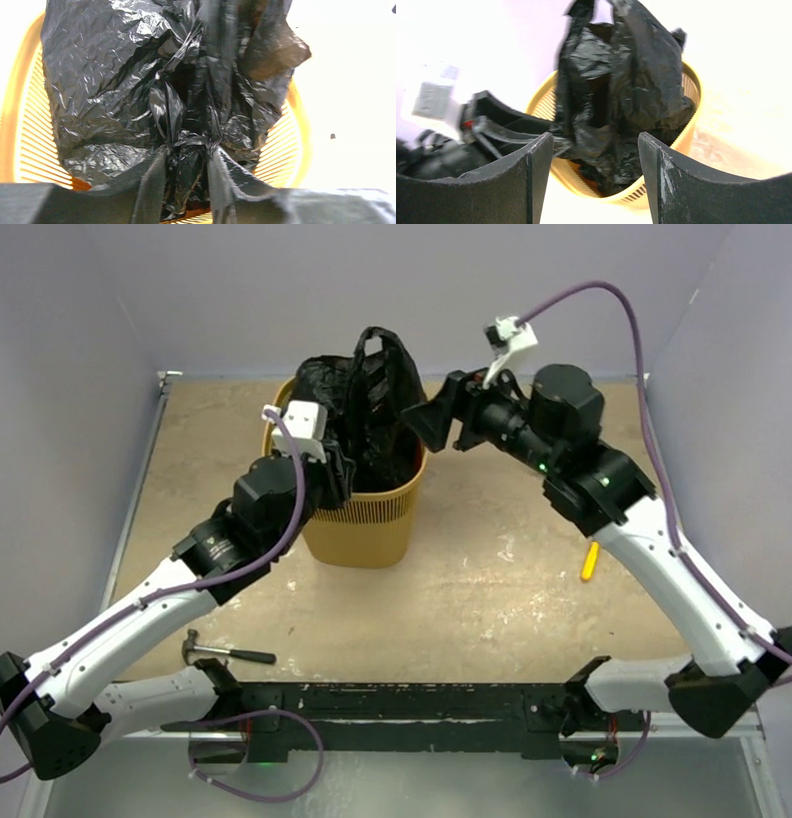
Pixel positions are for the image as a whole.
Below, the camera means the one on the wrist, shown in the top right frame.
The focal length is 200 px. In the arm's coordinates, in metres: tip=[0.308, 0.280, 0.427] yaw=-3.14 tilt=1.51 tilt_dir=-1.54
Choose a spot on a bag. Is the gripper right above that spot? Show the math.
Bag: pixel (620, 84)
Spot straight below the gripper: (630, 194)
Gap right in the picture ≈ 0.017 m, after correcting for the viewing angle (in raw pixels, the point is left of the landing spot)
Gap up in the picture ≈ 0.097 m
Picture right, in the arm's axes = (cos(yaw), sin(yaw)) = (cos(-3.14), sin(-3.14)) = (-1.000, -0.002)
Picture up, in the arm's axes = (-sin(yaw), cos(yaw)) = (0.002, -1.000)
Move = gap right × picture right + gap up × picture up = 0.017 × (-1.000, -0.002) + 0.097 × (0.002, -1.000) = (-0.017, -0.097) m
Target = tip + move = (0.308, 0.280) + (-0.017, -0.097) = (0.291, 0.183) m
Length of the move = √((-0.017)² + (-0.097)²) = 0.098 m
Lined up (within 0.02 m)? 0.098 ≥ 0.02, so no
